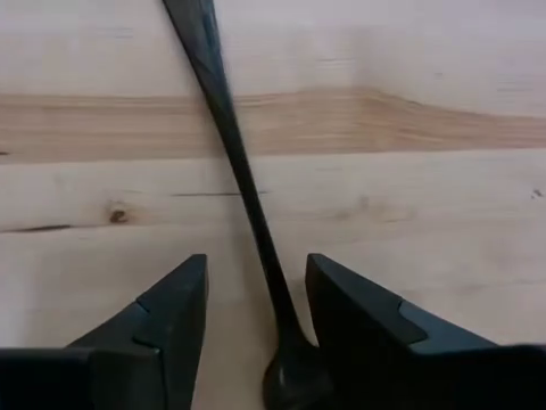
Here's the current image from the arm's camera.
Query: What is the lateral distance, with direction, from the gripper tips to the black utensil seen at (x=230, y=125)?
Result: Looks like 0.9 cm left.
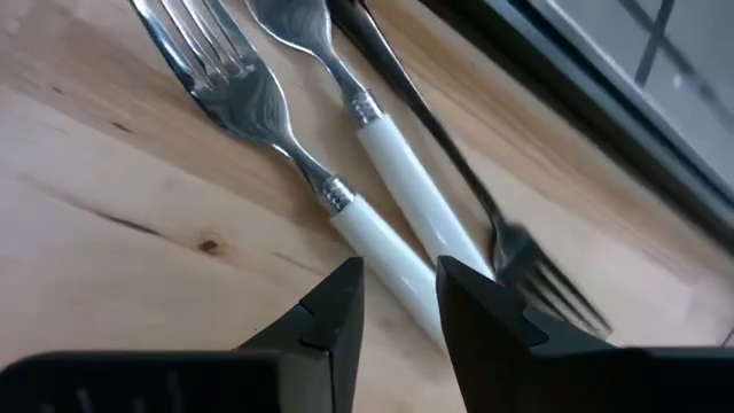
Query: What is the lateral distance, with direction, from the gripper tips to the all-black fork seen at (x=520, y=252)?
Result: Looks like 5.5 cm right.
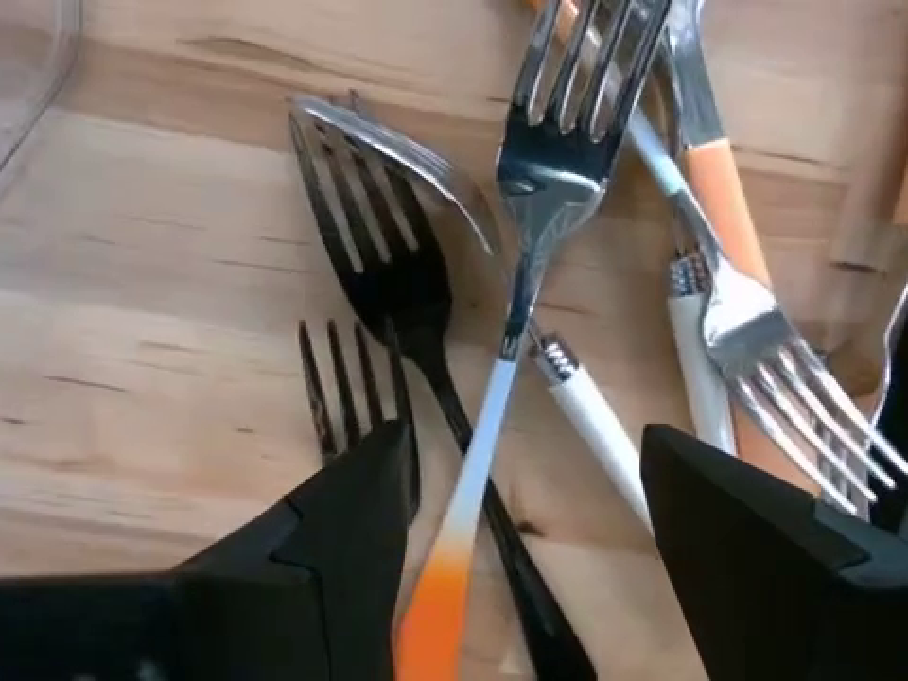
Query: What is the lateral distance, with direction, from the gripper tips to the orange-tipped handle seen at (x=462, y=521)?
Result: Looks like 1.6 cm left.
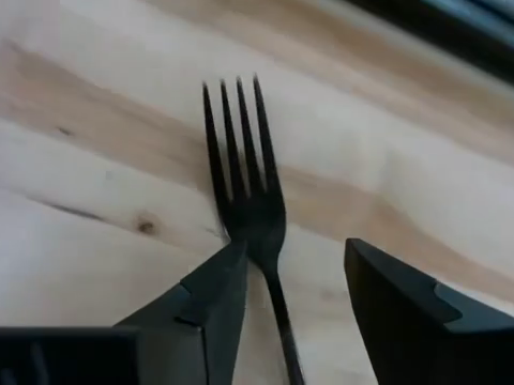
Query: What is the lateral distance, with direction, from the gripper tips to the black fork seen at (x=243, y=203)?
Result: Looks like 1.9 cm left.
